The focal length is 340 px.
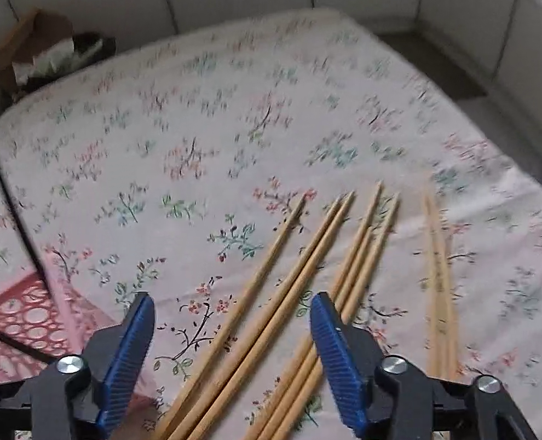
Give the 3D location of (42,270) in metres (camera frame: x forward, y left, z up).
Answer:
(0.145, 0.117, -0.026)

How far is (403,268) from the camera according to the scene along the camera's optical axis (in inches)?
9.63

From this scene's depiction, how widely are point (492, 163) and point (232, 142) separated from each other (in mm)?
270

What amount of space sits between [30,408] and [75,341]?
0.249 feet

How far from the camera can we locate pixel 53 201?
0.959 ft

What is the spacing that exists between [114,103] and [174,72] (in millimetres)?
88

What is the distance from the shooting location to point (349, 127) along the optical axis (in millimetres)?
328

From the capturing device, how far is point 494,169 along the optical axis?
0.952ft

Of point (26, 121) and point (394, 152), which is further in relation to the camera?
point (26, 121)

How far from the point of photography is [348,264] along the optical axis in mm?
244

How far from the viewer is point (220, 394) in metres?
0.199

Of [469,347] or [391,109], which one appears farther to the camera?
[391,109]

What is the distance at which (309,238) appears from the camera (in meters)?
0.264

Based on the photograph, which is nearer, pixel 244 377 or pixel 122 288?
pixel 244 377

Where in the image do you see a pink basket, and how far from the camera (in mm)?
[26, 324], 160 mm

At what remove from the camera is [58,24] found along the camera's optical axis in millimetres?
530

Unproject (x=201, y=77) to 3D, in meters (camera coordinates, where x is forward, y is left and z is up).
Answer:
(0.386, 0.082, 0.176)

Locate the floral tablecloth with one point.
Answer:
[212,144]

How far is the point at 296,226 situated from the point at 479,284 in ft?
0.522
